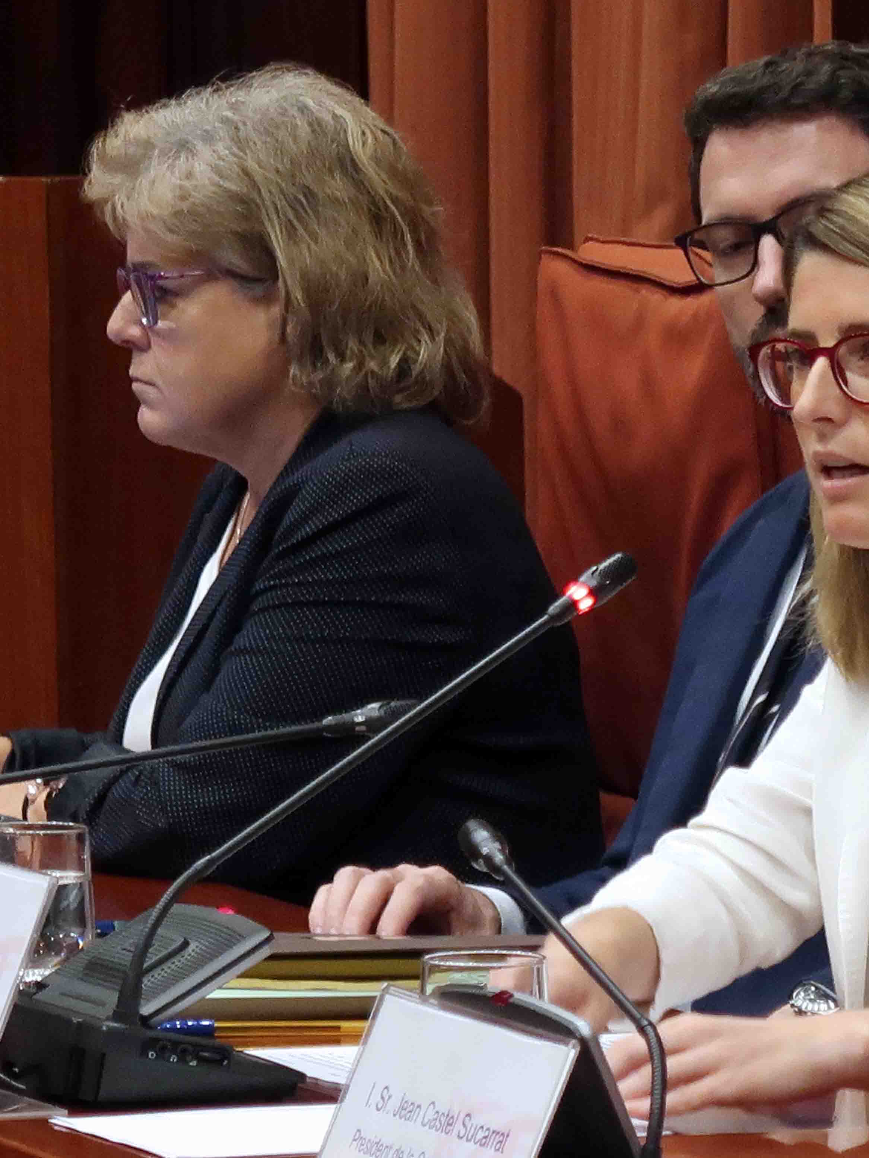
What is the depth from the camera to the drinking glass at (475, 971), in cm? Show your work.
Edges: (421, 969), (547, 975)
Physical size across the view ≈ 7.6 cm
Apparent size = sqrt((547 - 421)^2 + (975 - 969)^2) = 126 px
Focal length ≈ 12120 px
Distance from the camera = focal length * physical size / apparent size = 12120 * 7.6 / 126 = 731.0 cm
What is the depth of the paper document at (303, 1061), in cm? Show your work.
Edges: (244, 1051), (358, 1049)
Physical size across the view ≈ 7.2 cm
Apparent size = sqrt((358 - 244)^2 + (1051 - 1049)^2) = 114 px
Distance from the camera = focal length * physical size / apparent size = 12120 * 7.2 / 114 = 765.5 cm
